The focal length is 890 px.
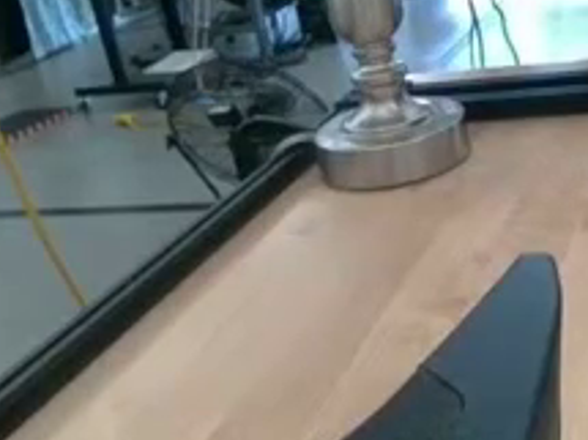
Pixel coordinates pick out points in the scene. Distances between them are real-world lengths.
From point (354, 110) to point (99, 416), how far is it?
350mm

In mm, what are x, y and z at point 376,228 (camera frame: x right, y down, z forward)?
(59, 5, 624)

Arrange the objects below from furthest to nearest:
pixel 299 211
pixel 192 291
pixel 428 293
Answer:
1. pixel 299 211
2. pixel 192 291
3. pixel 428 293

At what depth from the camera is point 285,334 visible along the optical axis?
1.715 ft

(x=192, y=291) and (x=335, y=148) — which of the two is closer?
(x=192, y=291)

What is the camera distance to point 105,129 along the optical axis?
4.278 meters

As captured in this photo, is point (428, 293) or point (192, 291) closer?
point (428, 293)

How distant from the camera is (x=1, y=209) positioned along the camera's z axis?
143.28 inches

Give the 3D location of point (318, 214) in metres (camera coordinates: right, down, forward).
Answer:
(0.021, -0.005, 0.676)

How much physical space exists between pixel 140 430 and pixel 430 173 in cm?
31.2

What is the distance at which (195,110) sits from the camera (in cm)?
333.8

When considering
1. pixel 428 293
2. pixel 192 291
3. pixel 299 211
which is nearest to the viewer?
pixel 428 293

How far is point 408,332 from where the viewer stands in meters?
0.490

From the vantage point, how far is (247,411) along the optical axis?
461 millimetres

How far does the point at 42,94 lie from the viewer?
511.9cm

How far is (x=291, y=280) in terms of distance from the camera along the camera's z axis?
1.919ft

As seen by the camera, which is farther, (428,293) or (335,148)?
(335,148)

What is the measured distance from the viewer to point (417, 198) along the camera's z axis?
2.158ft

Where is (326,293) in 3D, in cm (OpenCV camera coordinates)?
(2.2, 4.4, 55.6)

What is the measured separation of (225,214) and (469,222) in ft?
0.609

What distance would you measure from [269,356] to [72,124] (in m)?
4.180

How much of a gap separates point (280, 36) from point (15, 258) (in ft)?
5.521

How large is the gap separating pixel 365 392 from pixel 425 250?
15.1 cm
